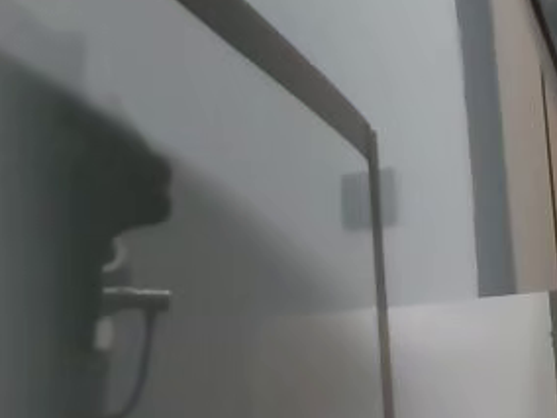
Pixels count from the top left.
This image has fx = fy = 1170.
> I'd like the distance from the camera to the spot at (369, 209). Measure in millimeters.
Around 460 millimeters
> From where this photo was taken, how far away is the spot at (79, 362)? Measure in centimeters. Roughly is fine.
Around 22 centimeters
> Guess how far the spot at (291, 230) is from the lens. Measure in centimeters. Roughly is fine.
Around 35 centimeters
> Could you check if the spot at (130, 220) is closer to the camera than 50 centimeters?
Yes
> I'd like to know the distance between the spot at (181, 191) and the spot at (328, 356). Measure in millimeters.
Around 125 millimeters
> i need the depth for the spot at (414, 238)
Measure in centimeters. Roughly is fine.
Around 55 centimeters
